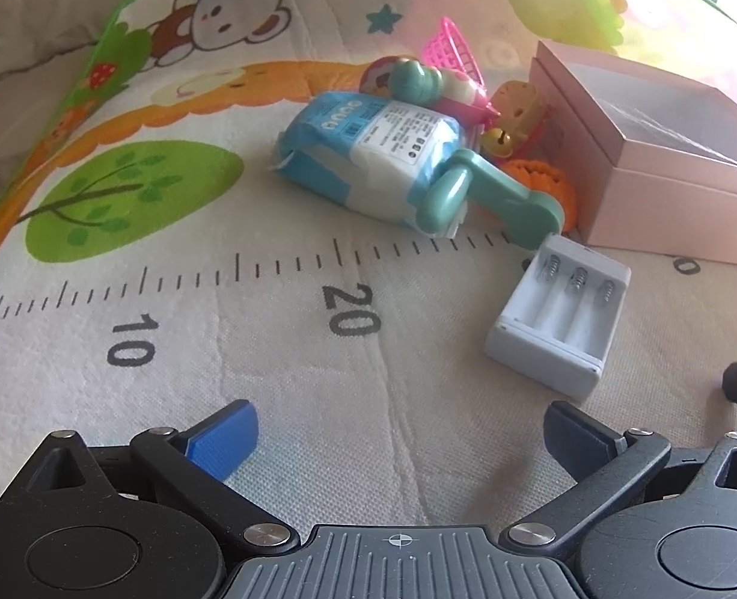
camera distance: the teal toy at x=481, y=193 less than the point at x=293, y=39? yes
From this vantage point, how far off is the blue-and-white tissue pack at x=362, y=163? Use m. 0.221
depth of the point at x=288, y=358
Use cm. 18.1
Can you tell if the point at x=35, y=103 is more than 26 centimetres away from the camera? yes
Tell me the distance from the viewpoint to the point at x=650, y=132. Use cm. 26.7
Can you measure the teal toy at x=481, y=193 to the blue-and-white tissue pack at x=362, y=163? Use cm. 6.3
